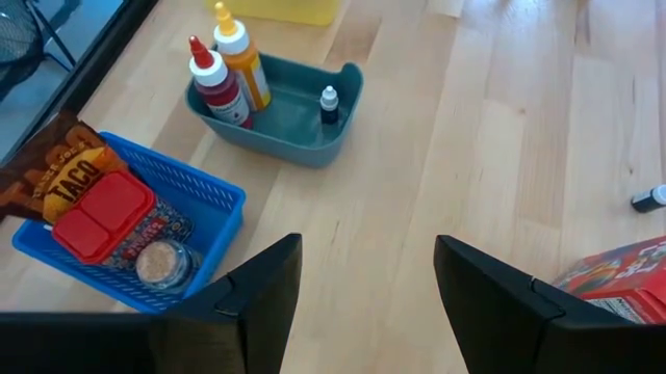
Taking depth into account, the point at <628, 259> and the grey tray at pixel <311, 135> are 28.4 centimeters apart.
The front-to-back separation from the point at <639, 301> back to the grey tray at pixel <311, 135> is 16.9 centimeters.
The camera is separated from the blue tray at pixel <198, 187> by 30.2 centimeters.
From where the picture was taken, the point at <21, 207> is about 22.9 centimeters away.
